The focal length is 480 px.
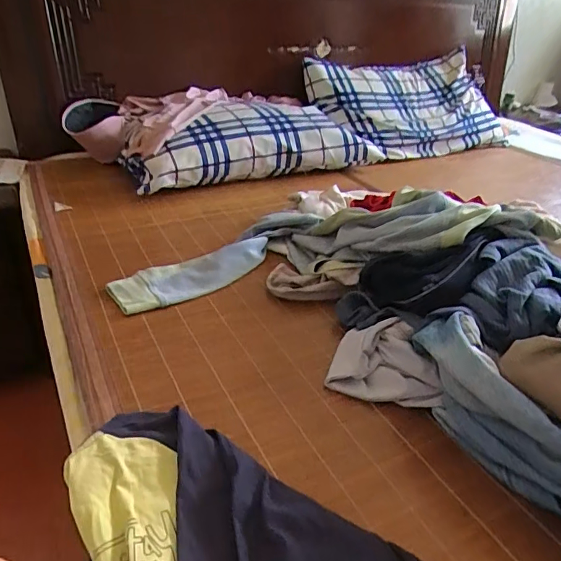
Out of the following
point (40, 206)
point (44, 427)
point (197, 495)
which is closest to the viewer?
point (197, 495)

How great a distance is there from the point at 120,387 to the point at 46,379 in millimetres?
591

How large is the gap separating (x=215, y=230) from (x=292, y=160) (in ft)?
1.05

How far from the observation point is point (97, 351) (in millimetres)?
634

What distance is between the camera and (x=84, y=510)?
0.42 metres

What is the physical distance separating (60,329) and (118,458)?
0.916 ft

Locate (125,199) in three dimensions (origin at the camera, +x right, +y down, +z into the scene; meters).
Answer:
(-0.331, -0.172, 1.017)

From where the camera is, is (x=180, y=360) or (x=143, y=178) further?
(x=143, y=178)

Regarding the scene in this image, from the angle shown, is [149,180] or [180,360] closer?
[180,360]

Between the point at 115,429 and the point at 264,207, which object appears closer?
the point at 115,429

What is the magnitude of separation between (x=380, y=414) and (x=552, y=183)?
1053 millimetres

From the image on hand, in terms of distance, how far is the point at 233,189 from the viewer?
1.10 meters

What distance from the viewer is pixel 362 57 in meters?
1.61

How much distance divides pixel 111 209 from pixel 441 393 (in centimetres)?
72.7

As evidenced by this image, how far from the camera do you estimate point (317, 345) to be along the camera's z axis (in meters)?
0.66

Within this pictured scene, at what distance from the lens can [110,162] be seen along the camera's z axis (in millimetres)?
1148

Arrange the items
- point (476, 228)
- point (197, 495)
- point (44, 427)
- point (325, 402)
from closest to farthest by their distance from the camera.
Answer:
point (197, 495) < point (325, 402) < point (476, 228) < point (44, 427)

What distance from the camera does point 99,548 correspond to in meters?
0.40

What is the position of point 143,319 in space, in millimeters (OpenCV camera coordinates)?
(-200, 57, 691)

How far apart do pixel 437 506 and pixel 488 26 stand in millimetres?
1902

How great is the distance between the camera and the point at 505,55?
1962 mm

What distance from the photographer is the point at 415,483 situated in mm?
488

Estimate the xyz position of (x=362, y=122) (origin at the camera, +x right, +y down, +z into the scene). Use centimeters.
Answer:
(24.5, -47.3, 142.6)
